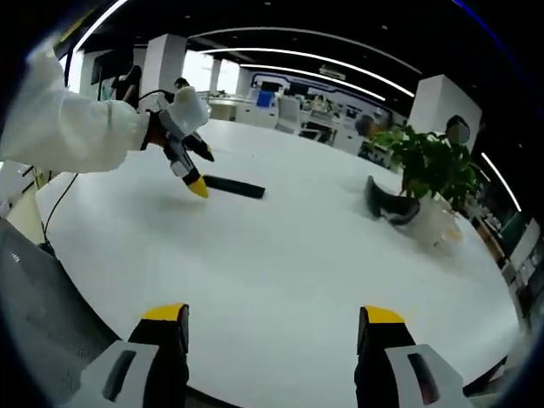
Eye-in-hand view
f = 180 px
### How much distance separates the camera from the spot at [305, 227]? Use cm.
Somewhere near 34.4 centimetres.

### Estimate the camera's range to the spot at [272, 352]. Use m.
The spot at [272, 352] sits about 0.150 metres away.

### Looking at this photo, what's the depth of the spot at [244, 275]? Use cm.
23.2 centimetres.

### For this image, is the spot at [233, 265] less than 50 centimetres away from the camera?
yep

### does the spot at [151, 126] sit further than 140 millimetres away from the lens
yep

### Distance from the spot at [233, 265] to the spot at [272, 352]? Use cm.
About 12.9 centimetres, straight-line.

